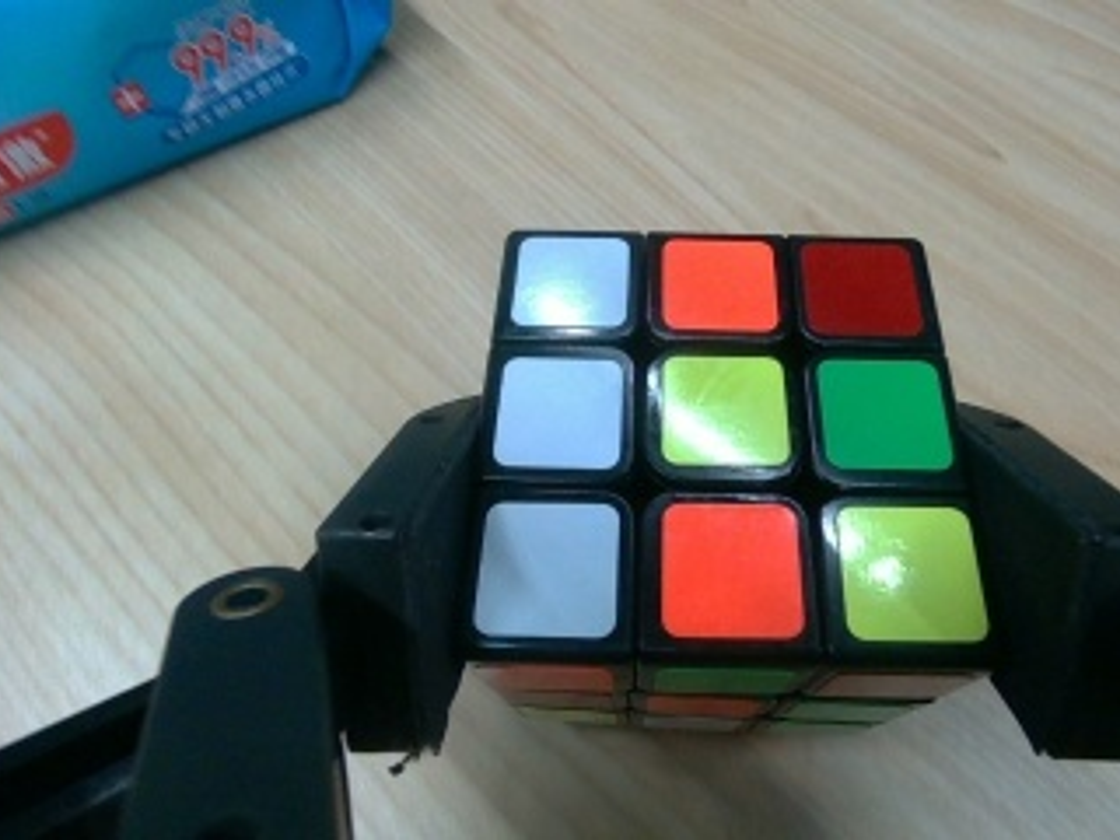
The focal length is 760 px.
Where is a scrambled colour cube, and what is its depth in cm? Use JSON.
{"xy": [715, 428], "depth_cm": 7.7}
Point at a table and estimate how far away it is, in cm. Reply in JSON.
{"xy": [1118, 211], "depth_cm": 20.3}
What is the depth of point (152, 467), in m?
0.154
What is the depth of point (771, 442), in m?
0.076
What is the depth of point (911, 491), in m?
0.075
